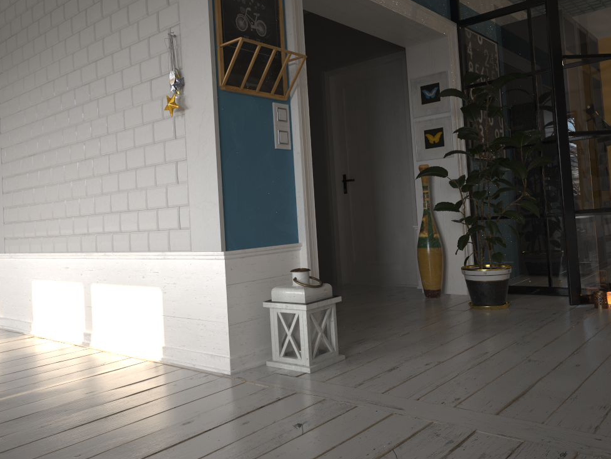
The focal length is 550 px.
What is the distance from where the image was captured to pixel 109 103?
332 centimetres

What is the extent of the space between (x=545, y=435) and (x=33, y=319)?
366cm

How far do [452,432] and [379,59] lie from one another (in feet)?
14.2

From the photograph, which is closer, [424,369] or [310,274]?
[424,369]

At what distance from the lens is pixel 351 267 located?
19.5ft

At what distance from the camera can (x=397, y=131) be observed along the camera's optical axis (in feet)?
18.0

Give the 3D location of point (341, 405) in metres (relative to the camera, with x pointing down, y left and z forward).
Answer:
(0.68, -0.14, 2.20)

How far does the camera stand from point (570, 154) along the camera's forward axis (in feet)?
12.7

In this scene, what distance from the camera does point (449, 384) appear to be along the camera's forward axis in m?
2.37

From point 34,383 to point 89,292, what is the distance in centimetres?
90

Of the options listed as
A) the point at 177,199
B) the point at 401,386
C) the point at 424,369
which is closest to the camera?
the point at 401,386

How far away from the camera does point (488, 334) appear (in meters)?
3.22

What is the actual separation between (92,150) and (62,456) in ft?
6.84

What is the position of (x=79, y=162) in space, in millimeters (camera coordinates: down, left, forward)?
(-434, 1472, 3583)

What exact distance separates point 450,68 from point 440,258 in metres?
1.63

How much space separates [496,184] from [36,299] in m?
3.46

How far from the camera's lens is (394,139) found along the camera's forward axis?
552 cm

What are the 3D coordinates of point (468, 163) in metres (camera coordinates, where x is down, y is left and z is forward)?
(-0.57, -1.42, 4.79)

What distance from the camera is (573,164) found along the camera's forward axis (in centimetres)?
389

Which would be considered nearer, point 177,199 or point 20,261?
point 177,199

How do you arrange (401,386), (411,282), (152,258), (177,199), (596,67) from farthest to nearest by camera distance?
(411,282), (596,67), (152,258), (177,199), (401,386)

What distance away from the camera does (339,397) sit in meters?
2.29

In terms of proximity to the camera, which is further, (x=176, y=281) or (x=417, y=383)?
(x=176, y=281)
